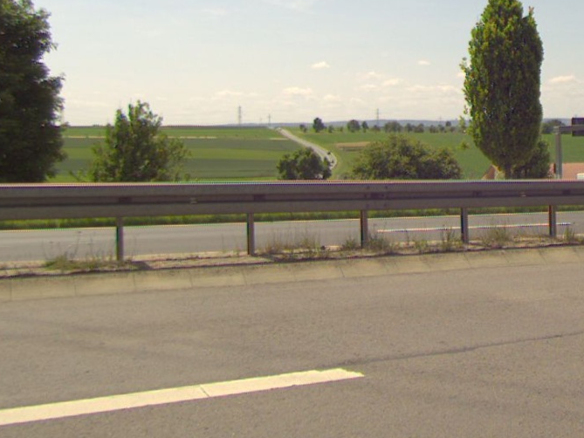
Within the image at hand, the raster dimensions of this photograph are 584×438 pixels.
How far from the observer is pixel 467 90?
30.2 metres

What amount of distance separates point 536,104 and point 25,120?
22.0m

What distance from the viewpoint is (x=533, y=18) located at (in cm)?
2921

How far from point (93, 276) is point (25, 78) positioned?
115 ft

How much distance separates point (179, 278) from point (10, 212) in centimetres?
161

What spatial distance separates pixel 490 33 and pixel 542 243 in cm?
2083

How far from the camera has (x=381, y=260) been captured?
9.11 metres

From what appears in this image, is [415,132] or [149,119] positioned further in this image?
[415,132]

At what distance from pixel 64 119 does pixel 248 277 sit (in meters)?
34.9

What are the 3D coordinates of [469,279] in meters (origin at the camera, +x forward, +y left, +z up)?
(8.23, -1.72, -0.57)

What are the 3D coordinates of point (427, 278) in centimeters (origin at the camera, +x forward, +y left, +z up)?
(840, -133, -57)

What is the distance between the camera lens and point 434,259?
9236 millimetres

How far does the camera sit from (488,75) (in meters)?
30.1

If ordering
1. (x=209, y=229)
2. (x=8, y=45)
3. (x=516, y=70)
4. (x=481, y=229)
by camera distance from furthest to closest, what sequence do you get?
1. (x=8, y=45)
2. (x=516, y=70)
3. (x=209, y=229)
4. (x=481, y=229)

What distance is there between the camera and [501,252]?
31.5 feet

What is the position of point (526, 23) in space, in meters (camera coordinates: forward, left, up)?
(29.41, -8.36, 6.66)

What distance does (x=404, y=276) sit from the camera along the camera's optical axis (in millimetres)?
8679

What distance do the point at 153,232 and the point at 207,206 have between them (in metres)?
4.95

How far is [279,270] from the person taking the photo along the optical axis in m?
8.75

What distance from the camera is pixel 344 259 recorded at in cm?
901

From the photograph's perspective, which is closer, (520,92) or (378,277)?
(378,277)

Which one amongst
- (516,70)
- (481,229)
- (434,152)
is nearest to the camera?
(481,229)

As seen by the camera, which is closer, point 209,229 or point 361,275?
point 361,275
